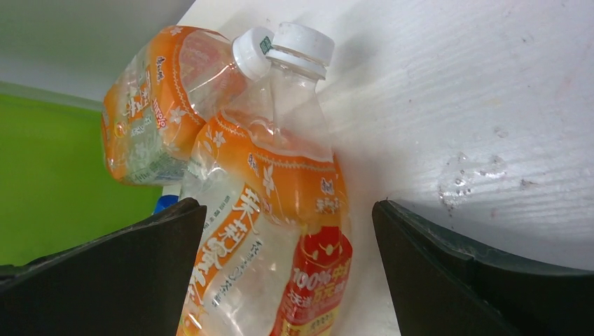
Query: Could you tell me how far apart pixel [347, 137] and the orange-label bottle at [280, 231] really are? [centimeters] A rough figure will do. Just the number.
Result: 7
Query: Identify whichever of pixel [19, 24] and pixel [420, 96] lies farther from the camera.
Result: pixel [19, 24]
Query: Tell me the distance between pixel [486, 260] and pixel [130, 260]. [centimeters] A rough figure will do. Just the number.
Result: 9
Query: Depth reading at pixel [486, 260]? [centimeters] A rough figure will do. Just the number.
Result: 7
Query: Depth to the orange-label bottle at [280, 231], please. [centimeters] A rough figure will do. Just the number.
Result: 13
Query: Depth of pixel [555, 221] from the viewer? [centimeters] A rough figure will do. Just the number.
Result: 10
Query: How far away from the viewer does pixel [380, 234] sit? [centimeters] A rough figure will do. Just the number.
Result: 14
